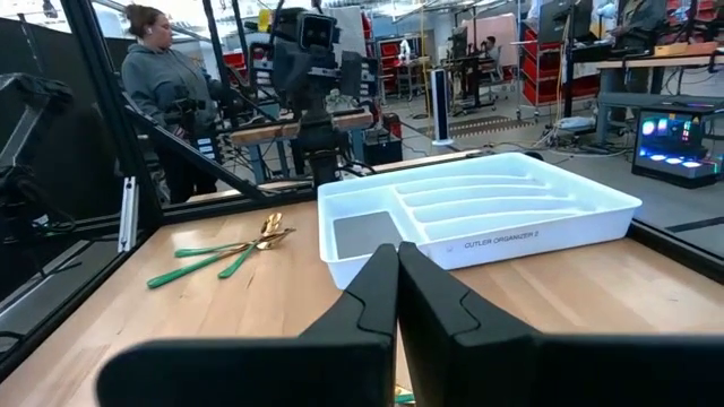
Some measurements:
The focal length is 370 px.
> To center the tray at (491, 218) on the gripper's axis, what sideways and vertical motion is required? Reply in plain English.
Go 0.158 m right and 0.130 m down.
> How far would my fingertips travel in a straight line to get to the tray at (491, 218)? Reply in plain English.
About 0.398 m straight-line.
